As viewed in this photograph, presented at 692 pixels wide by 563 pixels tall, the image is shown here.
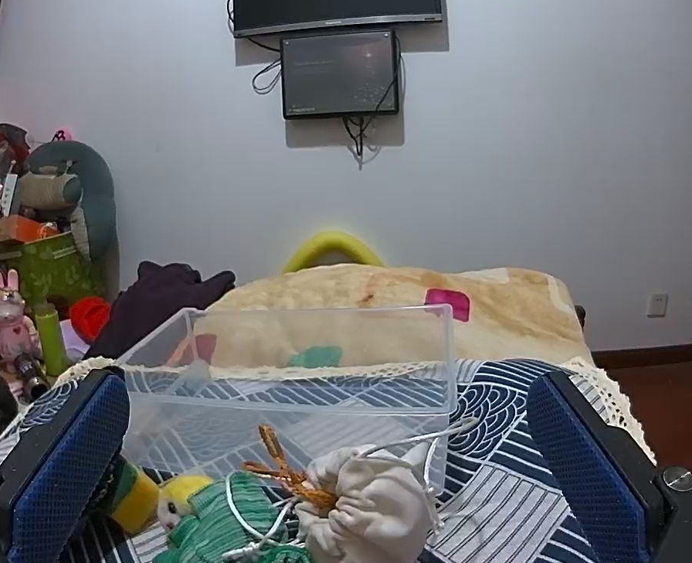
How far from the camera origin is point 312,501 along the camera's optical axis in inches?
8.51

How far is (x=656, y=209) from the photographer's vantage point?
149.1 cm

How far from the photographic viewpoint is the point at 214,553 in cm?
19.5

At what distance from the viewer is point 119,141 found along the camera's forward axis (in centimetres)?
169.9

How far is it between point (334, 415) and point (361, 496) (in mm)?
67

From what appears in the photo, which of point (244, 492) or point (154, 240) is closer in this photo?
point (244, 492)

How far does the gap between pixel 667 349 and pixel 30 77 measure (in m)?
2.985

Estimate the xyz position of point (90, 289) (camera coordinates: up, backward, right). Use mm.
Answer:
(-45, -1684, -995)

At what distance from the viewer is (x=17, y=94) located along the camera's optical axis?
169.3cm

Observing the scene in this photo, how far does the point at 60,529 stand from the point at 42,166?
2023 mm

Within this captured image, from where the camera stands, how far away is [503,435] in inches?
12.12

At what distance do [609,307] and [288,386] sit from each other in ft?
5.216

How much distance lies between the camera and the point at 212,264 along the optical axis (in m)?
1.793

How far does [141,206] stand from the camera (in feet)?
5.784

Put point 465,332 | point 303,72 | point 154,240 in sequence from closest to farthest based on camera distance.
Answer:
point 465,332 < point 303,72 < point 154,240

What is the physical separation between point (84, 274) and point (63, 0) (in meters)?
1.218

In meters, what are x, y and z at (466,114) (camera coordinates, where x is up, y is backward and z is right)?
(0.553, -1.507, 0.409)

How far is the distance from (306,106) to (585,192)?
3.333 ft

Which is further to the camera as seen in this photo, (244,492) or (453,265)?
(453,265)

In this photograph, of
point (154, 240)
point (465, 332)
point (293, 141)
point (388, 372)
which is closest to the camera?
point (388, 372)

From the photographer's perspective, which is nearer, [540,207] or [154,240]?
[540,207]

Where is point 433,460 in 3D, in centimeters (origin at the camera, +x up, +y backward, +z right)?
(-10.7, -26.9, 5.3)

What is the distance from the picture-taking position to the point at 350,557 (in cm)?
19.9
